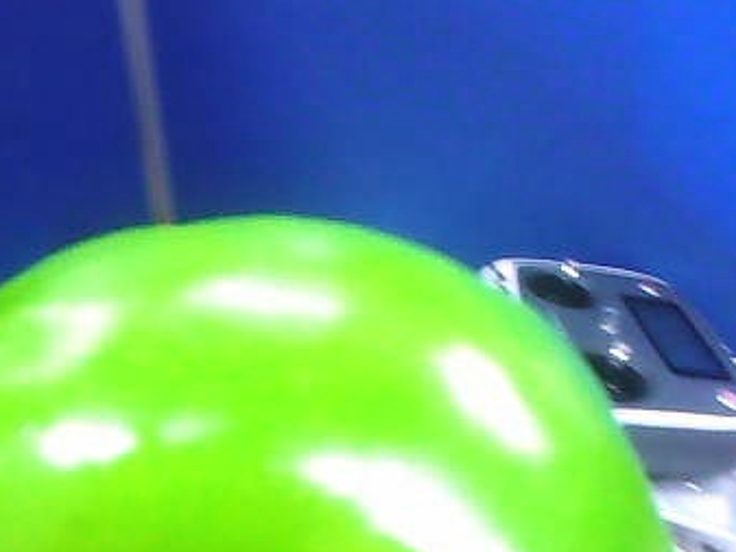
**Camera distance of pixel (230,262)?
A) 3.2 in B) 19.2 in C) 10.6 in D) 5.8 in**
A

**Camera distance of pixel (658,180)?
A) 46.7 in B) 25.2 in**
B

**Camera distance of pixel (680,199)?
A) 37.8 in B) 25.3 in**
B

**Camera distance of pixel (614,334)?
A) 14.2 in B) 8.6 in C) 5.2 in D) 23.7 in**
D

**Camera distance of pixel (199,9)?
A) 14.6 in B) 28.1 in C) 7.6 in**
B

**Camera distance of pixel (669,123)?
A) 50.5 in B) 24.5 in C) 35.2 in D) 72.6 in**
B

